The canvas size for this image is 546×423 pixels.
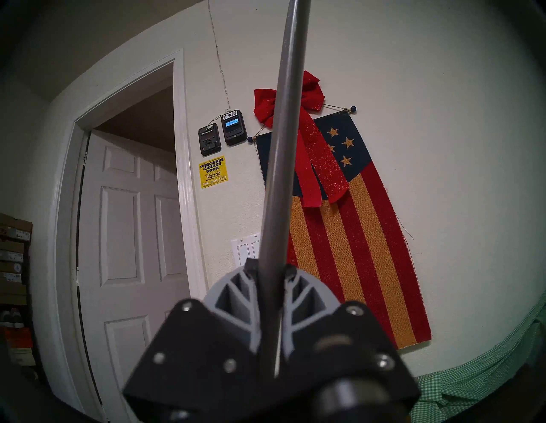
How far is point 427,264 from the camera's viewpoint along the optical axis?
0.14m

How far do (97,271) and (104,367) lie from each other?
9.9 centimetres

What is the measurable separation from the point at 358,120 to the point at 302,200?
3.75 inches

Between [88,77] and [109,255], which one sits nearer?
[109,255]

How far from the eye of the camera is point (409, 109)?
0.18 m

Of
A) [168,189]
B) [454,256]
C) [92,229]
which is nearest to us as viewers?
[454,256]

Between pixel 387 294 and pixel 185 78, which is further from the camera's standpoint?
pixel 185 78

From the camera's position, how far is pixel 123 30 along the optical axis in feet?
1.11

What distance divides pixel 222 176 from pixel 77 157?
194 mm

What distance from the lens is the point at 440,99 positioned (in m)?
0.18

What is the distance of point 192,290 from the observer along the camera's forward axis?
180mm

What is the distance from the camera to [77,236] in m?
0.19

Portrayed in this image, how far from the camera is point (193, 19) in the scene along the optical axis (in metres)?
0.30

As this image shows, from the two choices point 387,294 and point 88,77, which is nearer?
point 387,294

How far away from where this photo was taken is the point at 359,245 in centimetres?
15.6

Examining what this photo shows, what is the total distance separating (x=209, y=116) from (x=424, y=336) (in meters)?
0.28

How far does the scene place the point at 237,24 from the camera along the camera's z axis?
26.7 centimetres

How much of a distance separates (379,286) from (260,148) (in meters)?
0.16

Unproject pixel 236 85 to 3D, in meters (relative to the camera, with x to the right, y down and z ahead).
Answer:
(-0.040, -0.145, 0.229)

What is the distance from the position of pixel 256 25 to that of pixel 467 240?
1.161ft

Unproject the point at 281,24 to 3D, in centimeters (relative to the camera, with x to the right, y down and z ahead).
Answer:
(1.3, -25.4, 24.7)

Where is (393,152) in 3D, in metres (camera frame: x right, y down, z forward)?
(0.107, -0.051, 0.173)

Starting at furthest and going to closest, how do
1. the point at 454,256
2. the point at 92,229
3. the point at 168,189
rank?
1. the point at 168,189
2. the point at 92,229
3. the point at 454,256
